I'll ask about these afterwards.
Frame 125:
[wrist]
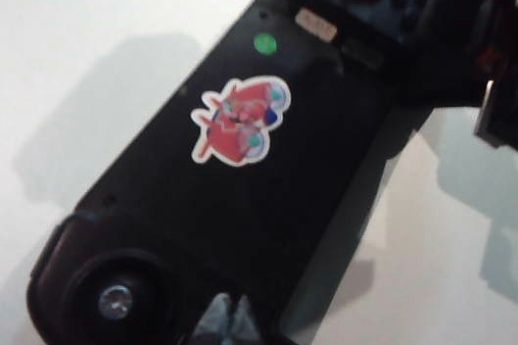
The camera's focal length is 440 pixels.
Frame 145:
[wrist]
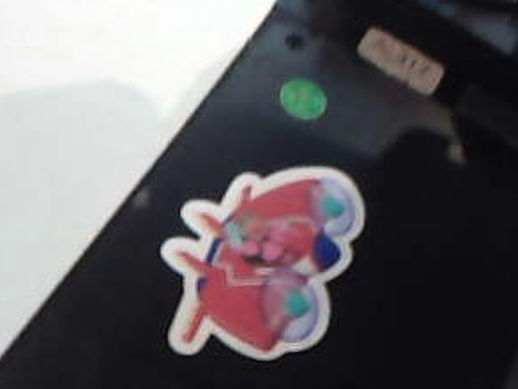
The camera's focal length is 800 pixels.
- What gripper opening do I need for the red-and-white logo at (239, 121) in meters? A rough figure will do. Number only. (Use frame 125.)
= 0.04
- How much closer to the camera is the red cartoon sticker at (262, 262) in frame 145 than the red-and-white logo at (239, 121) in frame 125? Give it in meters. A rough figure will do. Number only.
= 0.03
